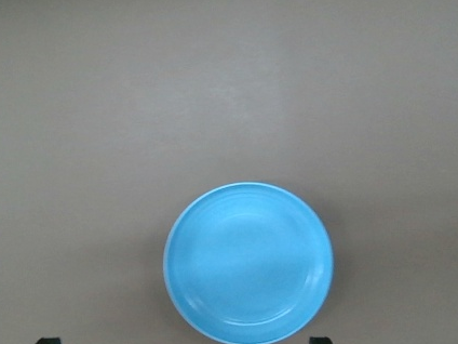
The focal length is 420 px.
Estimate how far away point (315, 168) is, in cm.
50.5
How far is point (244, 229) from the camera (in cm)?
50.8
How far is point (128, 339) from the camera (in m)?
0.53
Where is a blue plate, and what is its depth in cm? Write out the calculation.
Location: (248, 249)
Edge pixels: (164, 264), (332, 264)
Size in the image = 332 − 164 = 168 px
True size ≈ 19.8 cm
Distance from the camera = focal length × true size ÷ size in the image = 420 × 19.8 ÷ 168 = 49.5 cm
